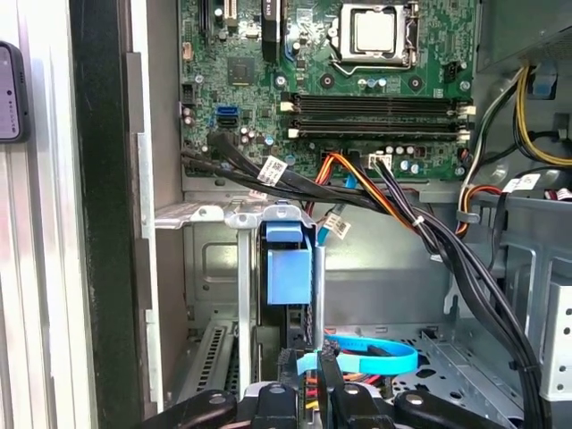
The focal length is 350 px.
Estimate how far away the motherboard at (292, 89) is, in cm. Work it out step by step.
Real size ≈ 24.2 cm
Endpoints: (180, 89), (470, 89)
Size in the image = 470 − 180 = 290 px
Depth = focal length × real size ÷ size in the image = 350 × 24.2 ÷ 290 = 29.2 cm
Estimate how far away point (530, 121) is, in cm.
31.5
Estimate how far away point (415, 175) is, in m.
0.307
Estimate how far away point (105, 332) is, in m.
0.148
